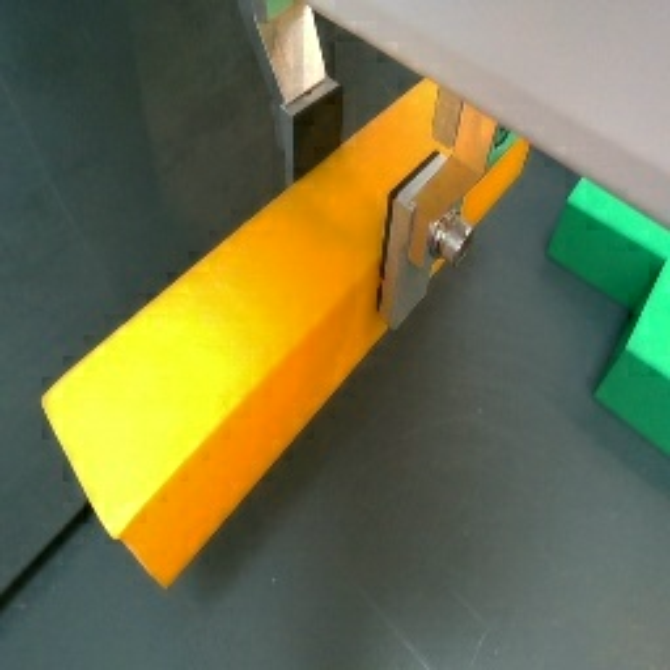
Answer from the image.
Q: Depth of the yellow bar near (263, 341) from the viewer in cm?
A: 12.0 centimetres.
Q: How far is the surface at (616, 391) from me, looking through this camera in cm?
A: 18.3 centimetres.
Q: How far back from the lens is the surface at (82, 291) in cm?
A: 16.7 centimetres.
